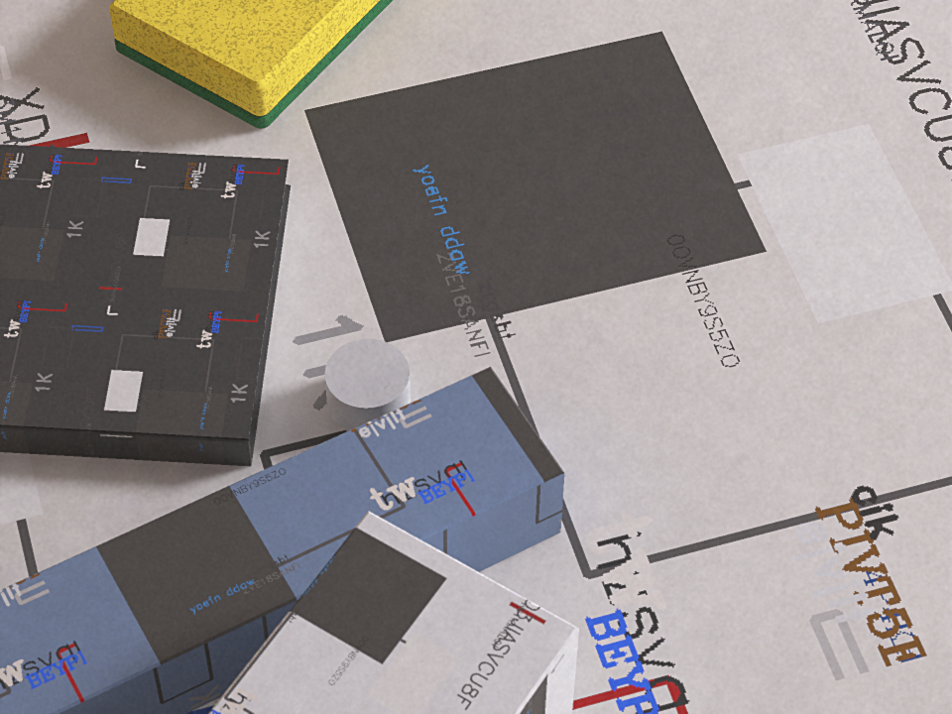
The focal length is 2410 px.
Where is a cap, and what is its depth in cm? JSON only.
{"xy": [366, 382], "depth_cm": 79.9}
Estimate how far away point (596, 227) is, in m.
0.859
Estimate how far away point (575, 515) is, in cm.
78.9
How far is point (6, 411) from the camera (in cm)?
79.3
